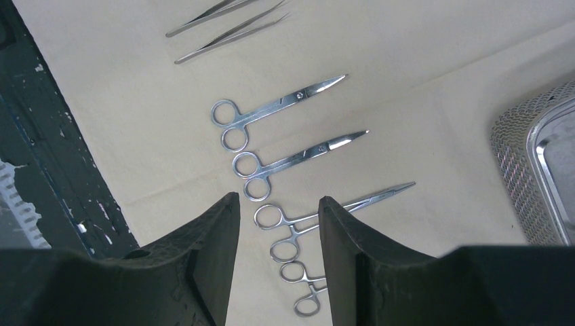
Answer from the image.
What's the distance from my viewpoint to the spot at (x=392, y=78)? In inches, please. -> 10.4
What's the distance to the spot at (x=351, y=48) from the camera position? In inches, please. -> 10.4
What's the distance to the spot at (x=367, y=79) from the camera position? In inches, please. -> 10.5
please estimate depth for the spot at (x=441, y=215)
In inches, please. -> 11.2
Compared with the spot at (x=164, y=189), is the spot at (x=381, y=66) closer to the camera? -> yes
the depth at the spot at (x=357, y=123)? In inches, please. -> 10.9
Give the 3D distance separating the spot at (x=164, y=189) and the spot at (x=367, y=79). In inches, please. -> 9.2
